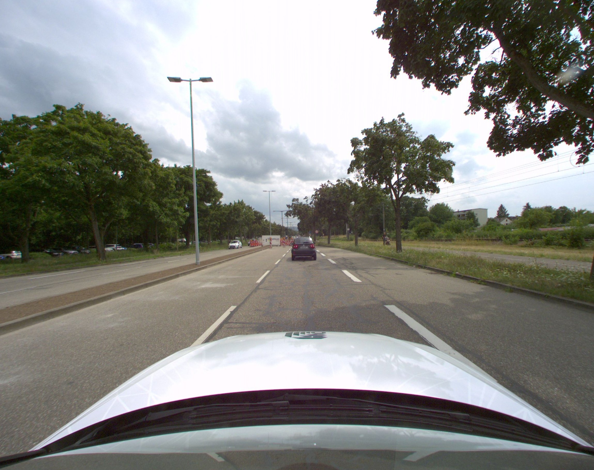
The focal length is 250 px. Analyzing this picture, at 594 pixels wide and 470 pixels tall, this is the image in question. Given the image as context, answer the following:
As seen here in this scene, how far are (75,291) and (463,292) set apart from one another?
1162cm

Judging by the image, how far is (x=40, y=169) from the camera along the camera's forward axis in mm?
15711

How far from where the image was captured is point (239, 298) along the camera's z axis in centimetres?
625

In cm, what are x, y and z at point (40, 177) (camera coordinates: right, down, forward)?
(-1564, -344, 1565)

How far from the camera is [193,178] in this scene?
45.3ft

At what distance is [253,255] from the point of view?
23.0m

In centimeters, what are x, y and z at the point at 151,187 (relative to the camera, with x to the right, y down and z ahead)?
(-1253, -404, 2183)

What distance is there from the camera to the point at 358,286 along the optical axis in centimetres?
757

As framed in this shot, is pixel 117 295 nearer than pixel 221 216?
Yes

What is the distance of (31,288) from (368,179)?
16.8m

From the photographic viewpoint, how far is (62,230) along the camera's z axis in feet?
154

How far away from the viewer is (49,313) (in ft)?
16.3

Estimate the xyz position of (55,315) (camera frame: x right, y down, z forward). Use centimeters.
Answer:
(-485, 159, 512)

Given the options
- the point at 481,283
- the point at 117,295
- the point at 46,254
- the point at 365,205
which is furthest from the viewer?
the point at 46,254

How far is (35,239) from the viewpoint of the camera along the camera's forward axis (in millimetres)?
41224

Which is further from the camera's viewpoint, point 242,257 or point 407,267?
point 242,257

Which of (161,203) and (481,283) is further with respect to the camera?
(161,203)

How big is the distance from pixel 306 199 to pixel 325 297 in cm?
4610

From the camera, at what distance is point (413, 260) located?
13132 mm

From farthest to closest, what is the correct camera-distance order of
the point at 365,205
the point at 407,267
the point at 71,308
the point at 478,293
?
the point at 365,205, the point at 407,267, the point at 478,293, the point at 71,308

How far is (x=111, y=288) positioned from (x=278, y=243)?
39.6 meters

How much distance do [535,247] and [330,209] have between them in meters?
23.9

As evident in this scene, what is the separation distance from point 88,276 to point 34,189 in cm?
875
